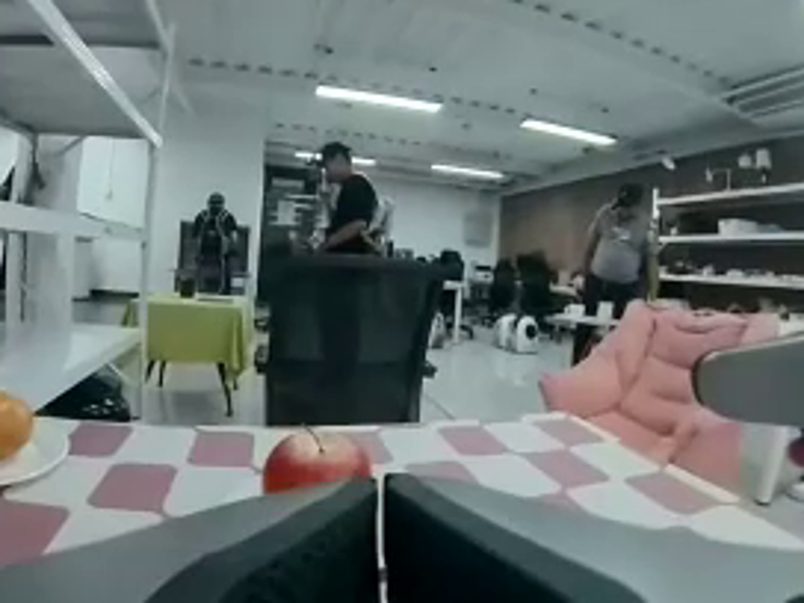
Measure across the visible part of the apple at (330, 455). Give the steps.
Actual size ≈ 7.4 cm
Edge pixels: (263, 465), (369, 450)
Apparent size = √((369 − 263)² + (465 − 450)²) = 107 px
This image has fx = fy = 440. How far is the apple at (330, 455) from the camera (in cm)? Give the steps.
Depth = focal length × actual size ÷ apparent size = 440 × 7.4 ÷ 107 = 30.4 cm
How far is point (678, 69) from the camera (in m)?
3.299
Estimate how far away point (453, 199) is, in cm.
535.3
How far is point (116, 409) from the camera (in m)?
1.593
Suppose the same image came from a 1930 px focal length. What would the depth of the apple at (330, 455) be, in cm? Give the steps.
Depth = focal length × actual size ÷ apparent size = 1930 × 7.4 ÷ 107 = 133.5 cm
